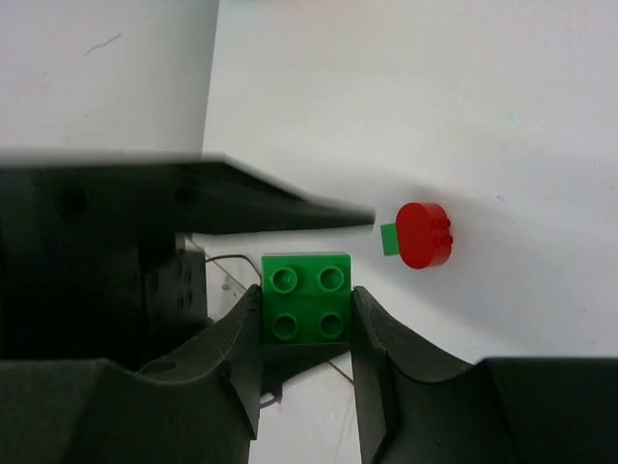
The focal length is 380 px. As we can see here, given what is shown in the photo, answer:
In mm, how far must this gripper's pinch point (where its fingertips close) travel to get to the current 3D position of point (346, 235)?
317

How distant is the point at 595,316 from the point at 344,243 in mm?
259

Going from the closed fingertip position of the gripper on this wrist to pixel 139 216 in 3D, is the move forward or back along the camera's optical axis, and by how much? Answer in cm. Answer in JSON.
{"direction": "back", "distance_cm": 3.8}

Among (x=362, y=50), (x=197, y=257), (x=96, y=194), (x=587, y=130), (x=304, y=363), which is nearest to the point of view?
(x=96, y=194)

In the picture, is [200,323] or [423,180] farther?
[423,180]

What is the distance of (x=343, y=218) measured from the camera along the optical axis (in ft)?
0.486

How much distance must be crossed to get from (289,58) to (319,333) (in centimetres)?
48.6

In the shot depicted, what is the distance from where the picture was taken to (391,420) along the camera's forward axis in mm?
70

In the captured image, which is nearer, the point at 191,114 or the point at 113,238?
the point at 113,238

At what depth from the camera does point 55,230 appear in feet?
0.341

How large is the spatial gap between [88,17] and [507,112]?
67.0 cm

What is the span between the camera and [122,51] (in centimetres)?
66.9

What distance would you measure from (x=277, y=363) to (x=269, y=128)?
47.4cm

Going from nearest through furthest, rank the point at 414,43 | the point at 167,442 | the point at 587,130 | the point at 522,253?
the point at 167,442 → the point at 587,130 → the point at 522,253 → the point at 414,43

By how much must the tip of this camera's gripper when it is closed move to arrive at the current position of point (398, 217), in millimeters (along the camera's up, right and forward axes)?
(40, 83, 217)

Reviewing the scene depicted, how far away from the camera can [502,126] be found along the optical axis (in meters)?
0.319

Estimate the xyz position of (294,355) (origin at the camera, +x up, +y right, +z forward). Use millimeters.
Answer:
(-48, -7, 150)

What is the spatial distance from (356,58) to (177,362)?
1.422ft

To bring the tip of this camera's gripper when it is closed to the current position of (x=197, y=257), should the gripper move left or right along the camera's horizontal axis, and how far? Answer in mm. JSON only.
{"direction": "left", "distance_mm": 53}

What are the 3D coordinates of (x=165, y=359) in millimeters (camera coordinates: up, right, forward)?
(-26, -31, 78)

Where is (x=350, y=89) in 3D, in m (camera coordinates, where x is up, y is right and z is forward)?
(0.170, 0.043, 0.445)

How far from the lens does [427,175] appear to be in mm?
375

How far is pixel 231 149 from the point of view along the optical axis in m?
0.656

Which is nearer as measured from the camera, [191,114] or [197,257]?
[197,257]

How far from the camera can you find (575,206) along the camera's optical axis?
0.282m

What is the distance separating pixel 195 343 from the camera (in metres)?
0.088

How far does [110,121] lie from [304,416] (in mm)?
614
